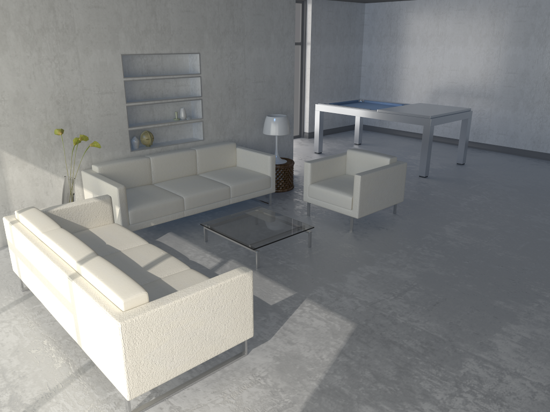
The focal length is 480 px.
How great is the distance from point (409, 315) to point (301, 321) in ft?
2.50

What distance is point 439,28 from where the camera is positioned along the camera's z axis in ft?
27.7

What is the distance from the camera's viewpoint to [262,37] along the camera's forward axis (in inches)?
230

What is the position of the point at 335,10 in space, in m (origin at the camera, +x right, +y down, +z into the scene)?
(1.13, -3.65, 8.91)

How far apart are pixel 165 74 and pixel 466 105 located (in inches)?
219

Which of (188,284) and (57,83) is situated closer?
(188,284)

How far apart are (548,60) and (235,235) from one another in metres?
6.04

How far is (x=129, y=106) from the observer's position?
490 centimetres

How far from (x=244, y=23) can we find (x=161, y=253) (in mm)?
3374

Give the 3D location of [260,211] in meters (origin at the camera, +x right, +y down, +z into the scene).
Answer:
(-0.15, 0.05, 4.77)

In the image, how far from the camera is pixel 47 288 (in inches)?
116

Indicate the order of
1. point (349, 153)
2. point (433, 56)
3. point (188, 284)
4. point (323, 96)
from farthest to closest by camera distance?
point (323, 96)
point (433, 56)
point (349, 153)
point (188, 284)

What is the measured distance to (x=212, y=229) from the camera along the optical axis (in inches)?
170

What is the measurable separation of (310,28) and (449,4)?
242 cm

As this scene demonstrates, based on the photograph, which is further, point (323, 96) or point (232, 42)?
point (323, 96)

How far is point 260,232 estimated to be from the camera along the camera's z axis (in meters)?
4.25

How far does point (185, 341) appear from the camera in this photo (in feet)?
8.07

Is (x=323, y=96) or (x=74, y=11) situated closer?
(x=74, y=11)

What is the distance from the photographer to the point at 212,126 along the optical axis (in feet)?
18.6

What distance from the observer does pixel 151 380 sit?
93.3 inches

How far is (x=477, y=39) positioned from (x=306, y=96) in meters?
3.08

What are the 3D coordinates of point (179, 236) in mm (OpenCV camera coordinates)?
(-929, 296, 4641)

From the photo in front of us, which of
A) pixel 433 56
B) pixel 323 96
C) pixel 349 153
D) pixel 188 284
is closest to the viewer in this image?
pixel 188 284
